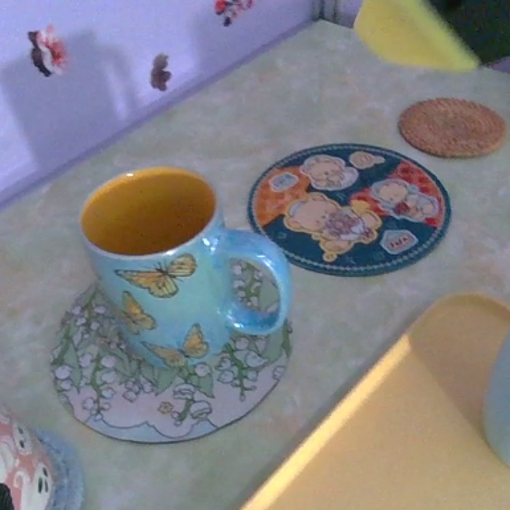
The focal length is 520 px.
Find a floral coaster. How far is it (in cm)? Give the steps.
Location: (134, 400)
Edge pixels: (53, 352), (268, 392)
Size in pixels = sqrt((268 - 53)^2 + (392 - 352)^2) = 219 px
True size: about 16.5 cm
Distance from the camera = focal length * true size / size in pixels = 520 * 16.5 / 219 = 39.2 cm
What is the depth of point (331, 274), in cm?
42.4
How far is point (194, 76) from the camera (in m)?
0.653
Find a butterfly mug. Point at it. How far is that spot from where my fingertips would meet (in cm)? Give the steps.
Where the fingertips would meet: pixel (263, 480), depth: about 9.5 cm
Butterfly mug: pixel (172, 317), depth: about 32.2 cm
Forward = object depth - fingertip depth = 32.2 - 9.5 = 22.7 cm
Right of the fingertips: about -5.3 cm
Down from the fingertips: about -3.0 cm
Distance = sqrt(forward^2 + right^2 + down^2) = sqrt(22.7^2 + (-5.3)^2 + (-3.0)^2) = 23.5 cm
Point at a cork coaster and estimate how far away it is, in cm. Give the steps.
Location: (444, 126)
Edge pixels: (399, 127), (505, 127)
Size in pixels = 505 - 399 = 106 px
True size: about 10.8 cm
Distance from the camera = focal length * true size / size in pixels = 520 * 10.8 / 106 = 53.0 cm
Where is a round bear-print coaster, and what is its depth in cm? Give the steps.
Location: (346, 208)
Edge pixels: (249, 209), (449, 209)
Size in pixels = 449 - 249 = 200 px
True size: about 17.9 cm
Distance from the camera = focal length * true size / size in pixels = 520 * 17.9 / 200 = 46.5 cm
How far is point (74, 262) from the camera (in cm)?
45.1
